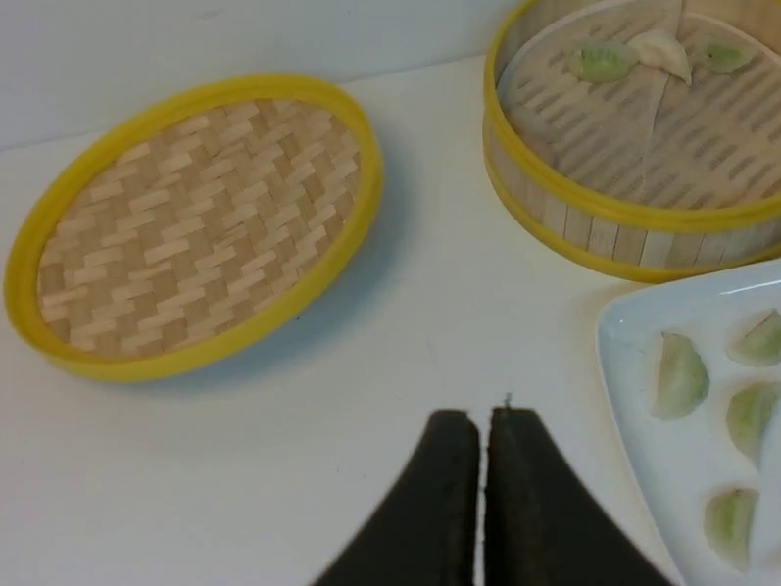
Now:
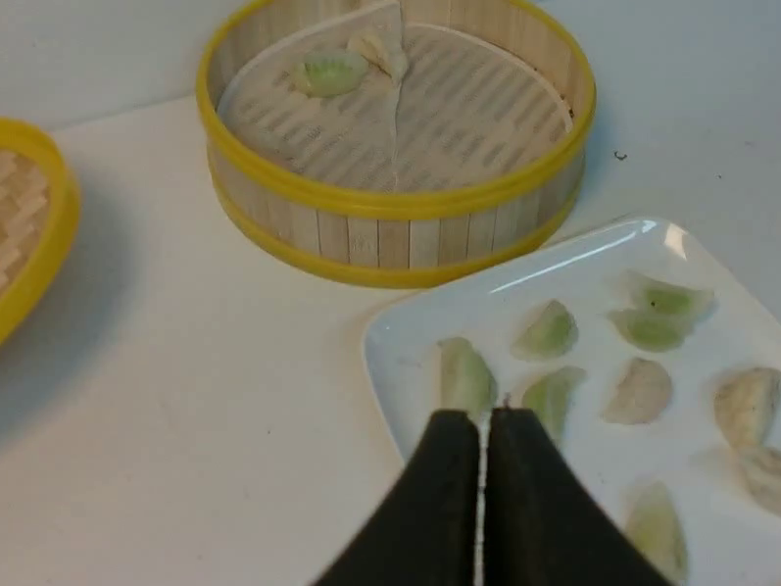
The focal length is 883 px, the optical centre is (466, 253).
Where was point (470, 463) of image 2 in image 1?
on the gripper
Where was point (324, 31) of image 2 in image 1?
[597, 14]
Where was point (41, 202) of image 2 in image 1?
[353, 166]
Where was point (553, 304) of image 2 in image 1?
[773, 315]
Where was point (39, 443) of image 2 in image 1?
[334, 361]
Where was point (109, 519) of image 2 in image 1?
[383, 434]
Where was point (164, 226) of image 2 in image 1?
[438, 185]
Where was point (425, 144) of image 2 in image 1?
[677, 142]
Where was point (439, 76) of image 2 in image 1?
[699, 71]
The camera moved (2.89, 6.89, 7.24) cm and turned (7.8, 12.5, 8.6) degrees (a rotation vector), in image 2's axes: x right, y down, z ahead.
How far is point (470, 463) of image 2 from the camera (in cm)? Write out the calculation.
In image 1: it moves with the camera, so can't triangulate
Depth ~ 9.8 cm
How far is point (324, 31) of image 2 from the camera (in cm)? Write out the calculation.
In image 1: (597, 14)
Lens distortion: small
With the camera's turn undone = (597, 14) rotated by (-7.8, -12.5, -8.6) degrees = (376, 138)
Disparity in y = 138 - 31 = 107 px
Pixels from centre = 138 - 253 = -115 px
Depth = (focal length * move down - pixels from centre * move ahead) / disparity = (883 * 6.89 - (-115) * 7.24) / 107 = (6083.87 - (-832.6)) / 107 = 6916.47 / 107 = 64.6 cm
